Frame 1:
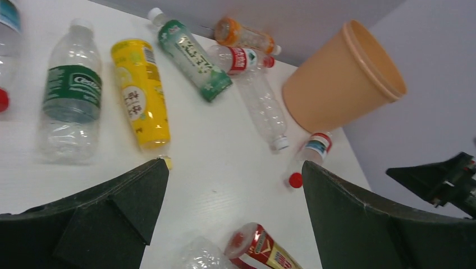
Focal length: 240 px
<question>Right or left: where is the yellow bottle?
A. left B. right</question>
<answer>A.</answer>
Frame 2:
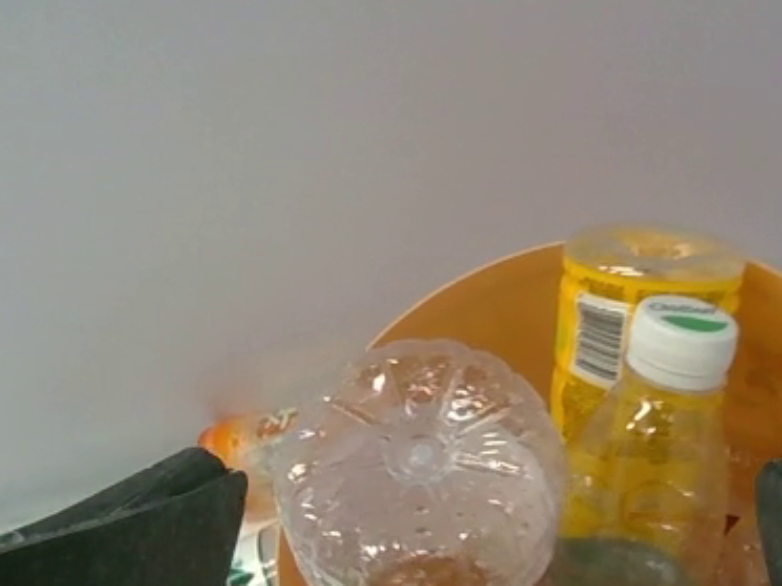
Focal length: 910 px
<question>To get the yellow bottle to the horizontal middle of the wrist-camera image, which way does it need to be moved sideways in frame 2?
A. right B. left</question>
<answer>B.</answer>
